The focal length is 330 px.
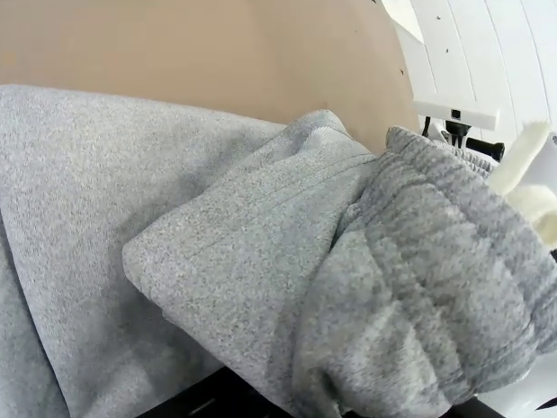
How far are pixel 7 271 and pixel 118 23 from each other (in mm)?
126

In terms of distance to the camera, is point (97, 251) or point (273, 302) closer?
point (273, 302)

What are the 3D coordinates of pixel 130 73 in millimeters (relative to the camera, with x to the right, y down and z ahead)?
(-72, -67, 139)

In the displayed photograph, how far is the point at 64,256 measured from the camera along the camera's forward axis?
10.8cm

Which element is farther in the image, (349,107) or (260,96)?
(349,107)

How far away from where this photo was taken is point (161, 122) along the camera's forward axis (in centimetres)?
15.1

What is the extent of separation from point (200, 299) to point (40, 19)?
0.456ft

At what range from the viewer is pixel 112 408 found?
0.113 meters

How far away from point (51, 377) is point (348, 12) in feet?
1.566

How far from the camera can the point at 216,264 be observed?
8.5 cm

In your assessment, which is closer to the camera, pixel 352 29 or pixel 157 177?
pixel 157 177

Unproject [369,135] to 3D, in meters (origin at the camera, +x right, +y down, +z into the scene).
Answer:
(0.111, -0.090, 0.382)

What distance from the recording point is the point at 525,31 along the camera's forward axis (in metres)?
1.050

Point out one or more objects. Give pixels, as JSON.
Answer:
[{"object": "bunched waistband", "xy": [437, 292]}]

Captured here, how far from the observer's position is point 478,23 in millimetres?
1168

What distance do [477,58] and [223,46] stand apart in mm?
1566

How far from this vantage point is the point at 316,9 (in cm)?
30.2

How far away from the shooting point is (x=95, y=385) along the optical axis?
0.109m
